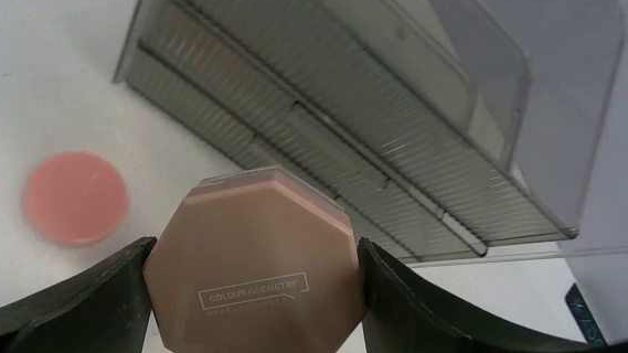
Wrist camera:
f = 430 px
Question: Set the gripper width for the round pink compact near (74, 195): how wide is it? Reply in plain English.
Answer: The round pink compact near (74, 195): about 0.055 m.

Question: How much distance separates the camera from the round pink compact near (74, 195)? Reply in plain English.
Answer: 0.247 m.

